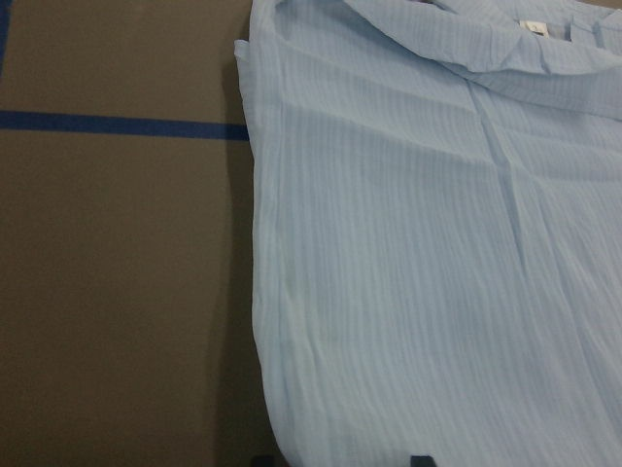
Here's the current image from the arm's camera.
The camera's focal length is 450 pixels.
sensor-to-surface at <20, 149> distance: 19.1 cm.
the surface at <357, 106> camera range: 25.5 cm.
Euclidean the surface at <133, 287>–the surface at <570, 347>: 21.0 cm.
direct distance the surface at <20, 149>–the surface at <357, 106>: 16.6 cm.
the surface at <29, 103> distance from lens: 20.2 cm.
